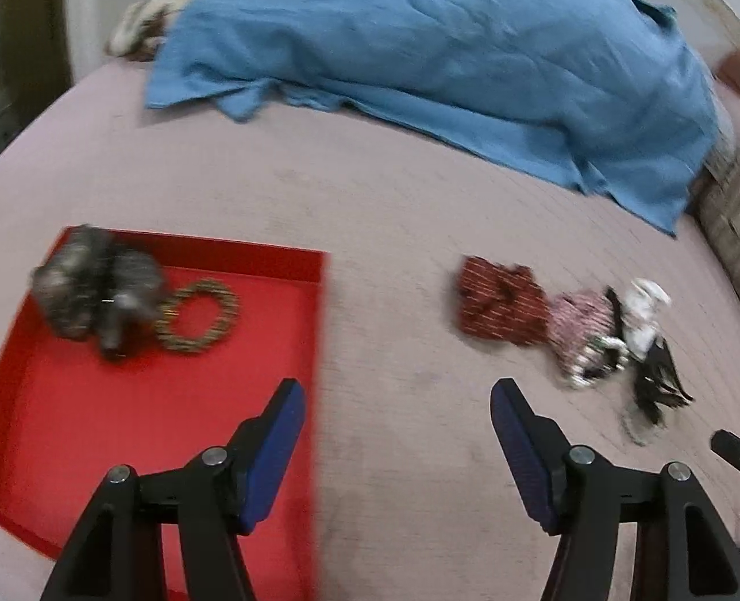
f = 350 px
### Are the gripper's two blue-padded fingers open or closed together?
The two fingers are open, with a gap between them.

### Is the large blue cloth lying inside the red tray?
No, it is not.

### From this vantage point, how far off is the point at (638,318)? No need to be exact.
Approximately 258 millimeters.

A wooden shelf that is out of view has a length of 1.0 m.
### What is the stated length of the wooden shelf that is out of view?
The stated length of the wooden shelf is 1.0 m.

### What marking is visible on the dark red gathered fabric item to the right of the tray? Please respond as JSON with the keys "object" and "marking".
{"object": "dark red gathered fabric item", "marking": "thin pale broken lines"}

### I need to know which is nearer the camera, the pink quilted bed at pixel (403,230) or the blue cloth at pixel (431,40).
The pink quilted bed.

